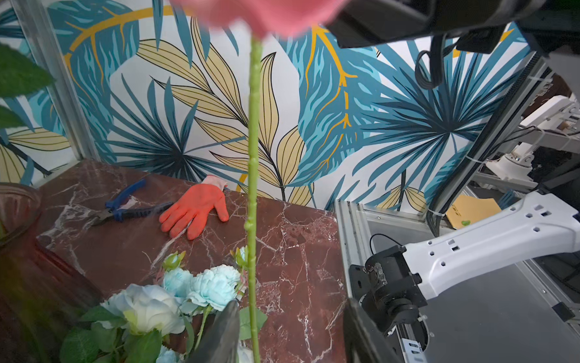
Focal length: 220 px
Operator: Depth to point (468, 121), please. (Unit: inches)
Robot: 20.6 in
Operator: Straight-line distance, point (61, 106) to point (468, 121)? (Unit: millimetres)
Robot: 992 mm
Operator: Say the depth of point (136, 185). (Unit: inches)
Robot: 21.4 in
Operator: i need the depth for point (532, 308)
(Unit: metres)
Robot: 0.499 m
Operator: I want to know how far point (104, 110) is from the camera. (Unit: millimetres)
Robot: 568 mm
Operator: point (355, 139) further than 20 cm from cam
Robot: yes
